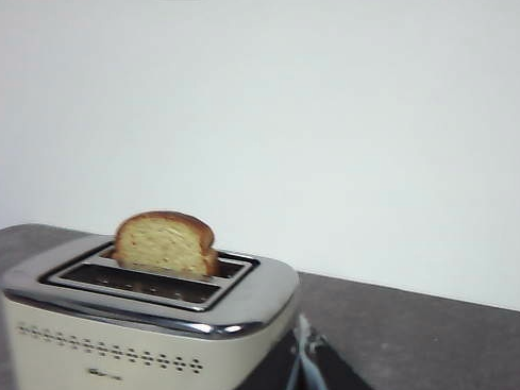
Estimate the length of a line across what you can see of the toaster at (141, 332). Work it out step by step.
Physical size ≈ 24.6 cm
Endpoints: (9, 341), (295, 323)
Size in pixels = √((295 − 9)² + (341 − 323)²) = 287 px
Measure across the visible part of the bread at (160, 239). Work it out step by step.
Physical size ≈ 9.4 cm
Endpoints: (116, 235), (211, 245)
Size in pixels = √((211 − 116)² + (245 − 235)²) = 96 px
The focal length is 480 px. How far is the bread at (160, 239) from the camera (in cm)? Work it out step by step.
Depth = focal length × physical size / size in pixels = 480 × 9.4 / 96 = 47.0 cm
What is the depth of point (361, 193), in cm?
80.7
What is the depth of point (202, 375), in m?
0.367
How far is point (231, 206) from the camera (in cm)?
88.3
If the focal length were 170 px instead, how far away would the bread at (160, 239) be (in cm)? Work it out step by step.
Depth = focal length × physical size / size in pixels = 170 × 9.4 / 96 = 16.6 cm
